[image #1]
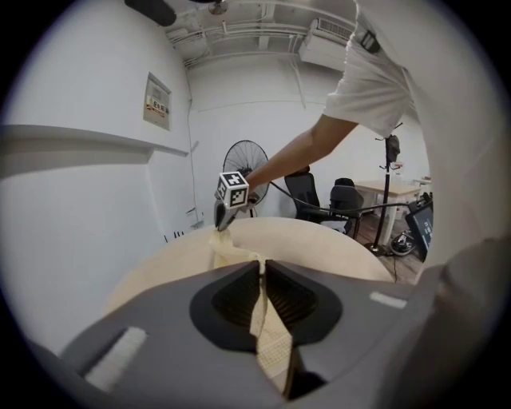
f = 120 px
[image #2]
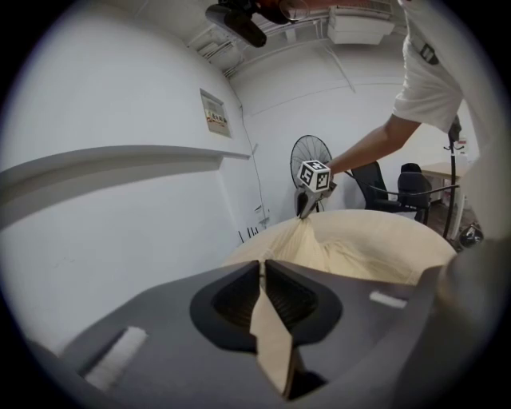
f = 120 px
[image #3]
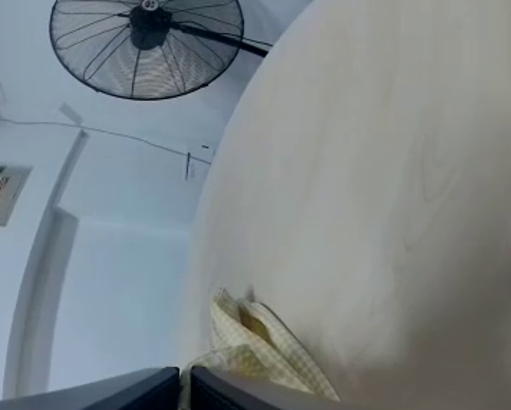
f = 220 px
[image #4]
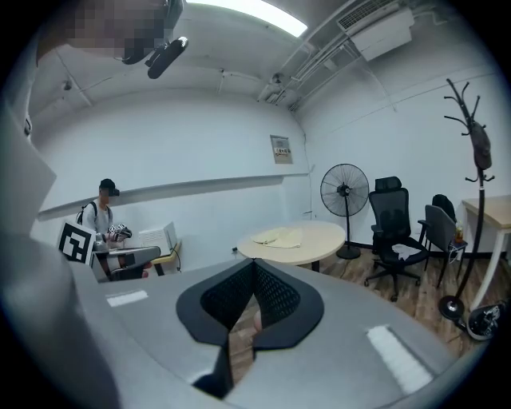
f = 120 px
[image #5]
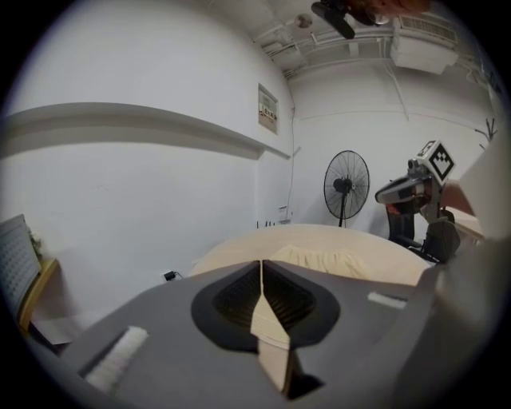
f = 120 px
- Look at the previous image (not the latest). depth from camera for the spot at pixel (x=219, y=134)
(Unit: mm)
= 1587
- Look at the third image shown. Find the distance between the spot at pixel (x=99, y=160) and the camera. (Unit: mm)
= 1175
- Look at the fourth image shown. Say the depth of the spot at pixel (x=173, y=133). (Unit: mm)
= 1311
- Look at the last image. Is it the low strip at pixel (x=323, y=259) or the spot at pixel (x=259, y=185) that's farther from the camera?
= spot at pixel (x=259, y=185)
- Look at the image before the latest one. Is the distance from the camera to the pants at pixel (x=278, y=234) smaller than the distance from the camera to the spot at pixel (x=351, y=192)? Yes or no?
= Yes.
